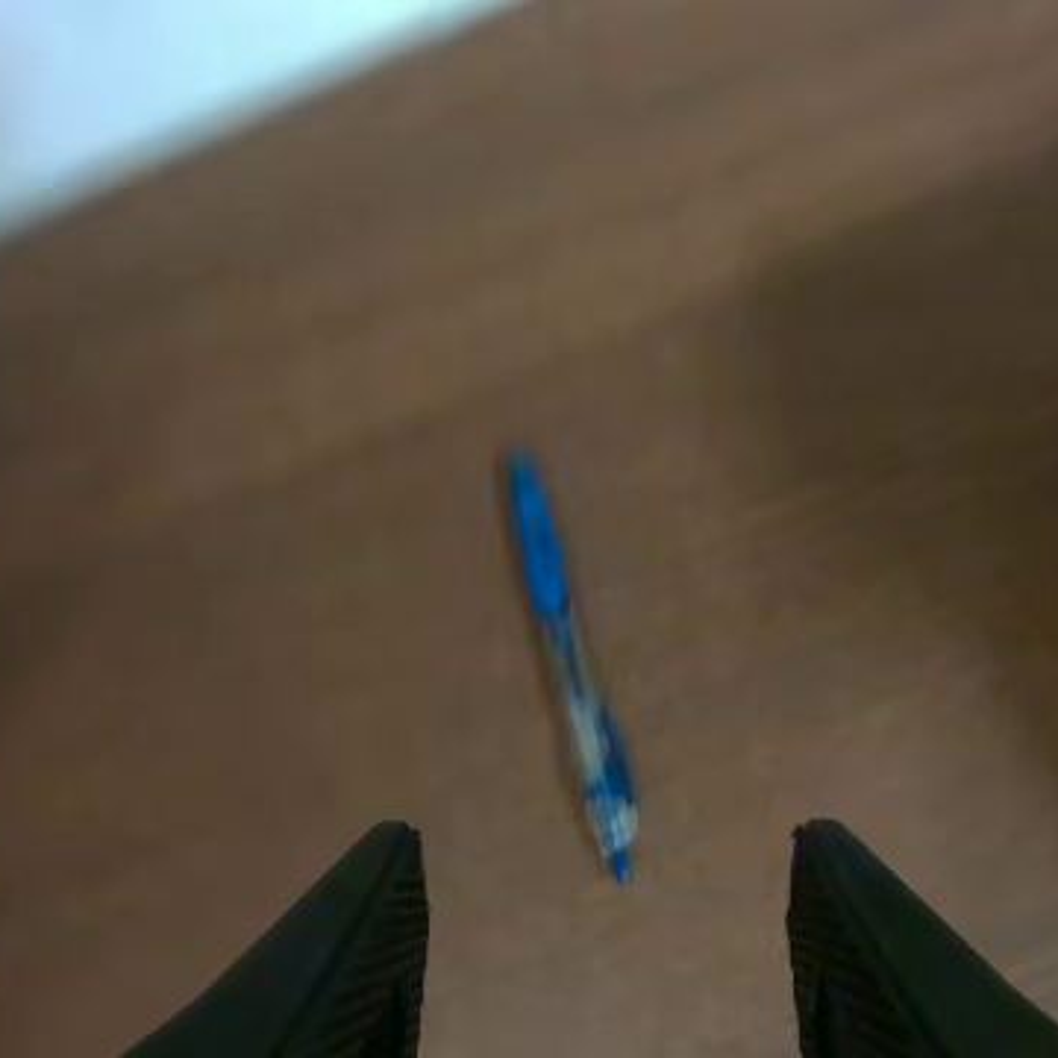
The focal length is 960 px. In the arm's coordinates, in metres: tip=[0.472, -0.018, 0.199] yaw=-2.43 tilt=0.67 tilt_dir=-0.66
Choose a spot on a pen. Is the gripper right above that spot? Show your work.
Pen: pixel (568, 662)
Spot straight below the gripper: (716, 774)
Gap right in the picture ≈ -0.046 m
Gap up in the picture ≈ 0.033 m
Picture right, in the arm's axes = (cos(yaw), sin(yaw)) = (cos(-2.43), sin(-2.43)) = (-0.757, -0.653)
Picture up, in the arm's axes = (-sin(yaw), cos(yaw)) = (0.653, -0.757)
Move = gap right × picture right + gap up × picture up = -0.046 × (-0.757, -0.653) + 0.033 × (0.653, -0.757) = (0.056, 0.005) m
New position = tip + move = (0.472, -0.018) + (0.056, 0.005) = (0.528, -0.013) m
Length of the move = √(0.056² + 0.005²) = 0.056 m
Lined up (within 0.02 m)? 0.056 ≥ 0.02, so no
